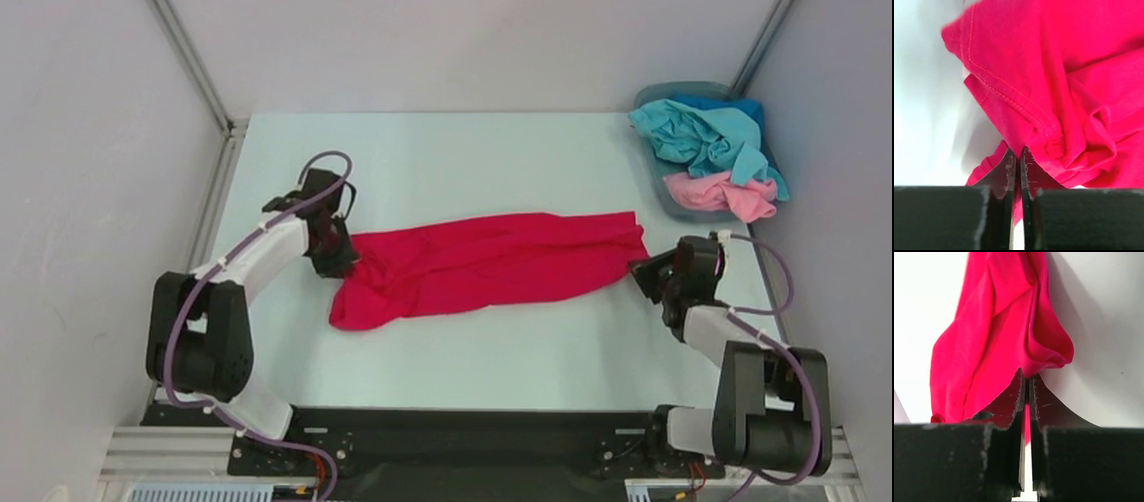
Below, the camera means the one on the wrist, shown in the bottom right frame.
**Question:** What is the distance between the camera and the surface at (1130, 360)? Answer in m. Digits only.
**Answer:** 0.15

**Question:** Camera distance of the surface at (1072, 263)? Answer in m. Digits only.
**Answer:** 0.16

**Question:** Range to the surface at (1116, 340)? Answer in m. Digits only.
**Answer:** 0.15

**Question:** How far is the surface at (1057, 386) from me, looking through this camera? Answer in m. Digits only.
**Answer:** 0.21

